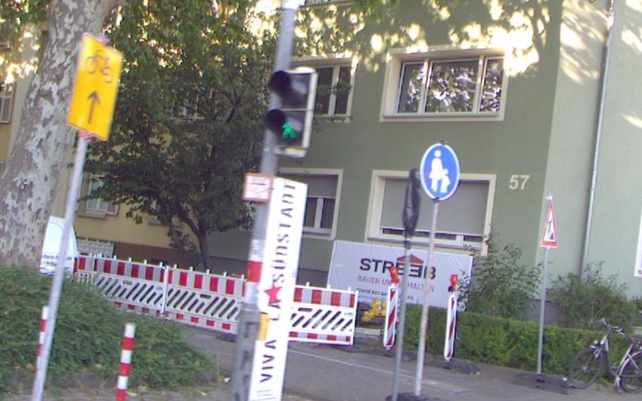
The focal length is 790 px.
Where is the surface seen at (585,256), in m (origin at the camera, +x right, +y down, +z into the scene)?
(5.60, 1.15, 16.93)

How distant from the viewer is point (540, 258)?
54.7 ft

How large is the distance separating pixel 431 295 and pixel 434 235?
2.17m

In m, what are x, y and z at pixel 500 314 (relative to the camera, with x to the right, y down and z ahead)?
(3.25, 2.00, 14.35)

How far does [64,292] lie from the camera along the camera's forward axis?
8.96 m

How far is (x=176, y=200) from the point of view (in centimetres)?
1808

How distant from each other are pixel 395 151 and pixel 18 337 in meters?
12.5

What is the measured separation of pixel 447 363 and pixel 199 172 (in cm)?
753

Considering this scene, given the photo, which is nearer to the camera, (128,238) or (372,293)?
(372,293)

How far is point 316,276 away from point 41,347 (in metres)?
13.5

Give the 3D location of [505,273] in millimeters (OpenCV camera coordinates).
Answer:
(3566, 1376, 15338)

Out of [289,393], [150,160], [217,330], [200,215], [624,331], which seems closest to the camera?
[289,393]

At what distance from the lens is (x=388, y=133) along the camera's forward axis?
19.1 meters

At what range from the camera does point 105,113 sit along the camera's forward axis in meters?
5.63

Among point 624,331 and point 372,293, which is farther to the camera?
point 372,293

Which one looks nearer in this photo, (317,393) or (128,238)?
(317,393)

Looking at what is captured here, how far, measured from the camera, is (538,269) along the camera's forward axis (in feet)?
47.8

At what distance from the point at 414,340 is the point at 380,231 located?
210 inches

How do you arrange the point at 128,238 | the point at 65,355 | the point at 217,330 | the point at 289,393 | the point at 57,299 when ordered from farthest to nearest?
the point at 128,238 → the point at 217,330 → the point at 289,393 → the point at 57,299 → the point at 65,355

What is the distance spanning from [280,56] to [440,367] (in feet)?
28.5

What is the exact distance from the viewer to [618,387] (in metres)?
13.0

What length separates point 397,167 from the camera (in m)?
18.8

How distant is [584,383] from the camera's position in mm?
12901
